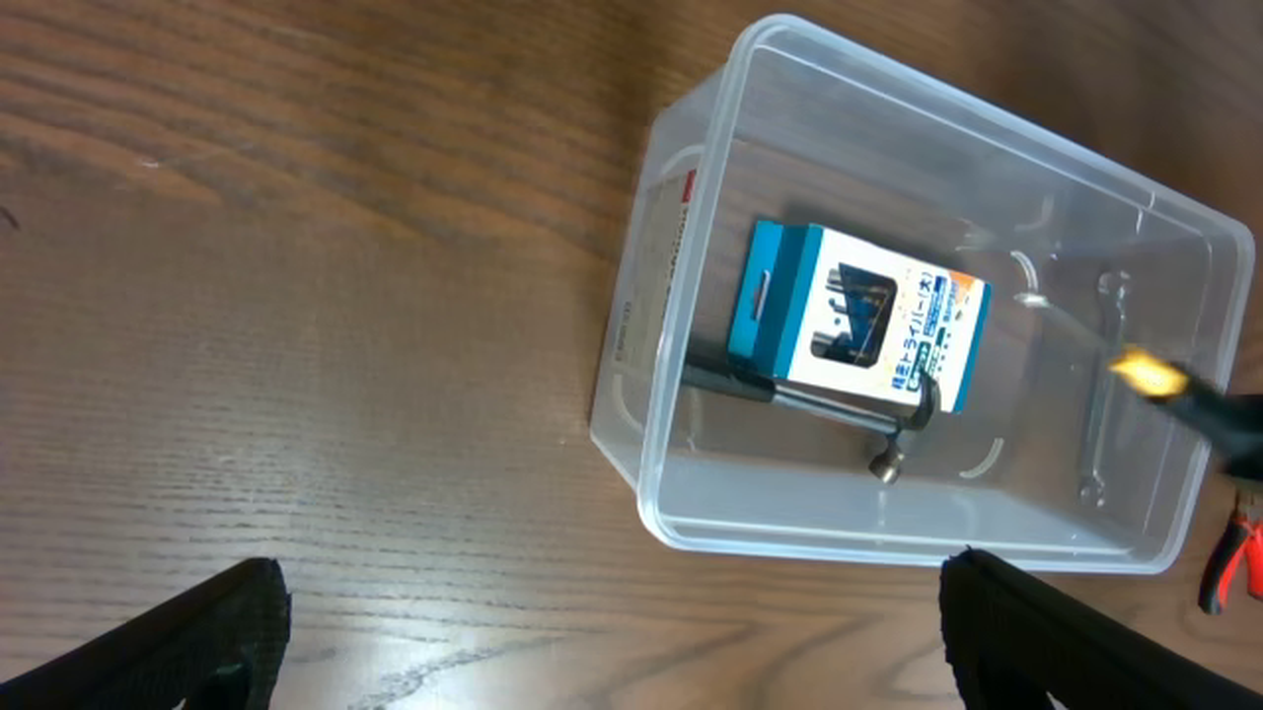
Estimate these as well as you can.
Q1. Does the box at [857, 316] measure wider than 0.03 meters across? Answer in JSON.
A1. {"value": true}

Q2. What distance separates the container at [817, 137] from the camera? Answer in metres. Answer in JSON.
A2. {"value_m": 0.314}

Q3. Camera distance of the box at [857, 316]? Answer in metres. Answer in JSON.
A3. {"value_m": 0.321}

